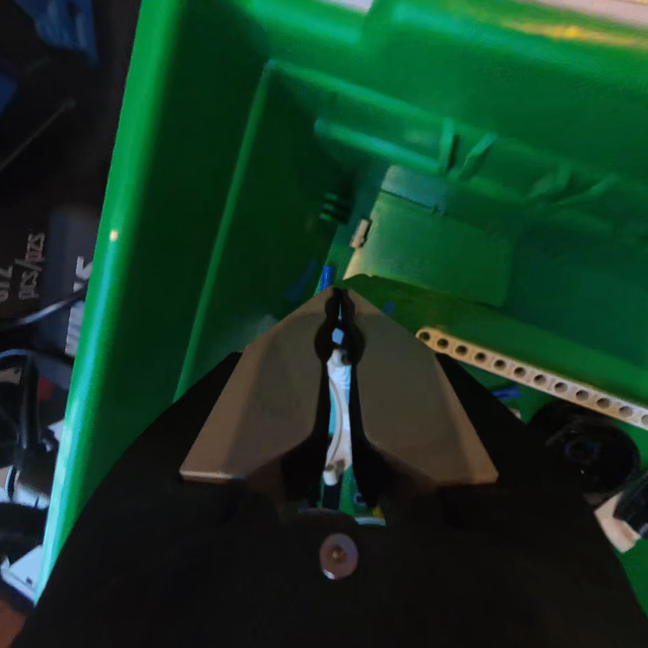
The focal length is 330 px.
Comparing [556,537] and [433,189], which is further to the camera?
[433,189]

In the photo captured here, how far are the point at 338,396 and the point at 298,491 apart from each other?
0.083 meters

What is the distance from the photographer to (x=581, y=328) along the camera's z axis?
128 millimetres

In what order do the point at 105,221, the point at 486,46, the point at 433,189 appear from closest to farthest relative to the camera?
the point at 486,46 → the point at 105,221 → the point at 433,189

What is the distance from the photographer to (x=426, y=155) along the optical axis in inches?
3.27

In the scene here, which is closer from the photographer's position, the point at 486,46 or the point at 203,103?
the point at 486,46

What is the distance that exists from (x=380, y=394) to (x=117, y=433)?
0.064 m

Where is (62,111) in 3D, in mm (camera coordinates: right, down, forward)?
(-105, -86, 142)

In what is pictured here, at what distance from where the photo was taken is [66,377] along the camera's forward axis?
0.132m

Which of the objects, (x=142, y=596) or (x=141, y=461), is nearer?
(x=142, y=596)

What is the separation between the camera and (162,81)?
0.056 metres

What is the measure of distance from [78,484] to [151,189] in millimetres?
66

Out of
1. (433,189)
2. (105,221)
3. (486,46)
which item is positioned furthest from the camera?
(433,189)

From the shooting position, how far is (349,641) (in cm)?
4.2

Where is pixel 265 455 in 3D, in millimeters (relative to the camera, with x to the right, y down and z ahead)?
(-11, 27, 69)

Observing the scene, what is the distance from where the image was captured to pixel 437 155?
3.13 inches

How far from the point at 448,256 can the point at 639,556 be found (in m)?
0.155

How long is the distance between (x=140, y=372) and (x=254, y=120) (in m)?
0.064

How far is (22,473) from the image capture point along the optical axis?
0.431ft

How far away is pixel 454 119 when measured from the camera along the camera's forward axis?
0.200 ft

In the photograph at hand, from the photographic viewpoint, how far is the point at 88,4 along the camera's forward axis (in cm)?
13.3

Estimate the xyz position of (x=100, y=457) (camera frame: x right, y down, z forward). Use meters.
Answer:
(-0.051, 0.031, 0.081)

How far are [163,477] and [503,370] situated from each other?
12.5 centimetres
